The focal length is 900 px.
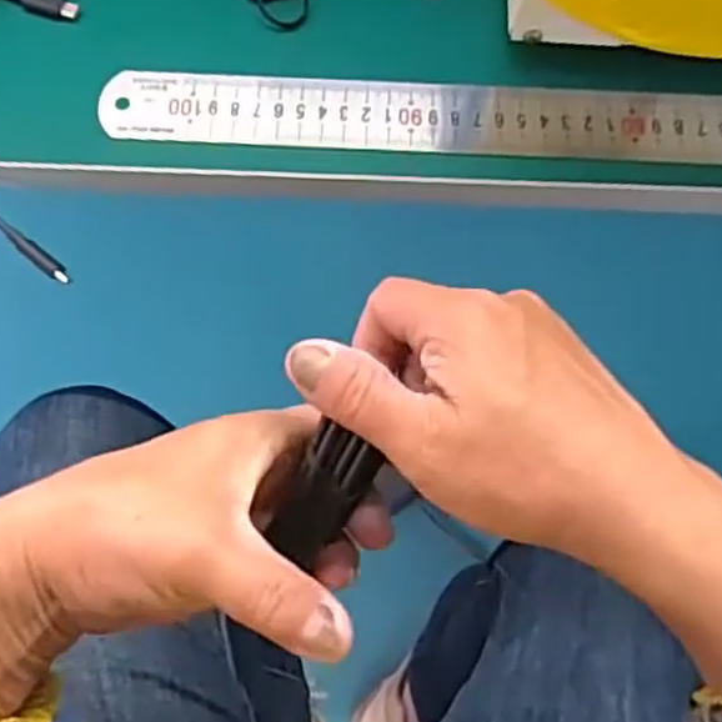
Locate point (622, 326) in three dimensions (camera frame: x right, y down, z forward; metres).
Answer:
(0.429, -0.058, 1.516)

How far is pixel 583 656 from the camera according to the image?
546 mm

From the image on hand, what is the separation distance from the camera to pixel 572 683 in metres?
0.530

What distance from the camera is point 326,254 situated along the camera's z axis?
4.581 ft

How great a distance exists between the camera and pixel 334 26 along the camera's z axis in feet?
1.442

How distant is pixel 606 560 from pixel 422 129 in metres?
0.223

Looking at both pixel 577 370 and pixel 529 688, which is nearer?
pixel 577 370

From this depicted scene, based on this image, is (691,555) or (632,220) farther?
(632,220)

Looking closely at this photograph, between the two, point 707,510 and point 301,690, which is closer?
point 707,510

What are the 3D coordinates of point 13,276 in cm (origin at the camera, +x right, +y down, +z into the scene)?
(-53.4, -12.9, 135.1)

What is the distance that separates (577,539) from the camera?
249mm

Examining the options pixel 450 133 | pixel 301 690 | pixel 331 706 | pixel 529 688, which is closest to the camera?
pixel 450 133

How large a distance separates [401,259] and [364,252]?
0.060 m

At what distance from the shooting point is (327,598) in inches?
10.00

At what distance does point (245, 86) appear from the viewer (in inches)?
16.00

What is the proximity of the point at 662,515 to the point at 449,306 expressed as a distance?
81 mm

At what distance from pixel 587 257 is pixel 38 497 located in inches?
53.24

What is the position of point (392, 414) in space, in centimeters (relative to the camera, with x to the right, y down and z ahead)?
(0.9, 1.5, 25.6)

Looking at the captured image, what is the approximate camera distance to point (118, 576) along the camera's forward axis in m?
0.249

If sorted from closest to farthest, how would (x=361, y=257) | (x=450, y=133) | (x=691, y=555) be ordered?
(x=691, y=555), (x=450, y=133), (x=361, y=257)

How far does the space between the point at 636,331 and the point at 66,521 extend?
4.510 ft

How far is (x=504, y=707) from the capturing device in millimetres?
530

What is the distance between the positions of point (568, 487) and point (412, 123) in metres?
0.215
